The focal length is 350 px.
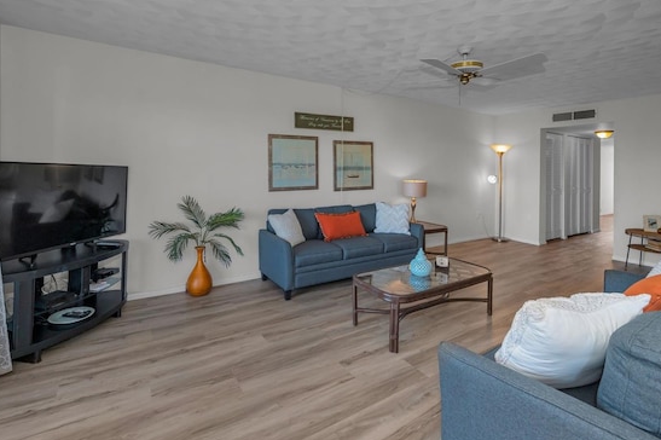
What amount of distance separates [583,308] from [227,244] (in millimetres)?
3538

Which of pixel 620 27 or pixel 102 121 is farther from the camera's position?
pixel 102 121

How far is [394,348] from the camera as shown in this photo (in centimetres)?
258

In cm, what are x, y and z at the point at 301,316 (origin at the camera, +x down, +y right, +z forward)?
(88, -27, 323)

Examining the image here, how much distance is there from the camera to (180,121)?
147 inches

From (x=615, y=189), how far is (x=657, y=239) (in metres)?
1.00

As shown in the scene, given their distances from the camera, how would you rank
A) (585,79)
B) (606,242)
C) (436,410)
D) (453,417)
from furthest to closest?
1. (606,242)
2. (585,79)
3. (436,410)
4. (453,417)

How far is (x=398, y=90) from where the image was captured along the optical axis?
4.96m

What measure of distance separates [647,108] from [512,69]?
303cm

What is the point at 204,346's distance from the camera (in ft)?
8.78

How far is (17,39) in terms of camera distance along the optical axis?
9.69ft

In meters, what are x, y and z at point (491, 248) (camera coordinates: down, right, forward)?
(0.49, 2.80, 6.06)

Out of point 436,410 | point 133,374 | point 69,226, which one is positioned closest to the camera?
point 436,410

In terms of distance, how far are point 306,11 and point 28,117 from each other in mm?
2612

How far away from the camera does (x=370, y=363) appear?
7.99 ft

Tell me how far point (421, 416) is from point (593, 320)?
1.08m

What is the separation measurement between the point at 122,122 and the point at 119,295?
5.56 feet

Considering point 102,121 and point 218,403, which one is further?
point 102,121

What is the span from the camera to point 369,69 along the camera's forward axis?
399 cm

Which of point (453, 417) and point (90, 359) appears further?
point (90, 359)

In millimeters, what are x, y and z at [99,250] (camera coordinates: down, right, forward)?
(257, -1953, 2941)

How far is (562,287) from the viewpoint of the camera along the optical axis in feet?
13.1

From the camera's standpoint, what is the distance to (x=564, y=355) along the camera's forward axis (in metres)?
1.19
